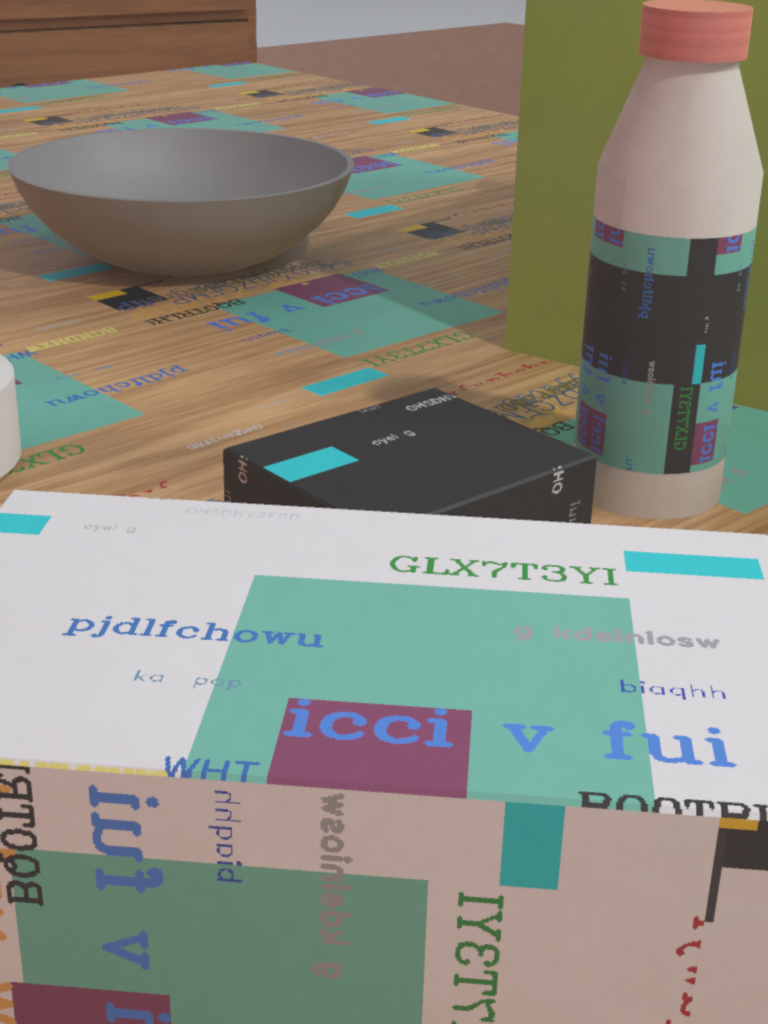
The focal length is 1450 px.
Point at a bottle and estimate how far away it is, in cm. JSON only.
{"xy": [670, 266], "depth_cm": 40.6}
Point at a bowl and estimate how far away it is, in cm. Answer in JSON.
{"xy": [182, 176], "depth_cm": 74.0}
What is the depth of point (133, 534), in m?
0.281
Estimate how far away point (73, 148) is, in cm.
71.4
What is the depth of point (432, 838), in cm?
21.2
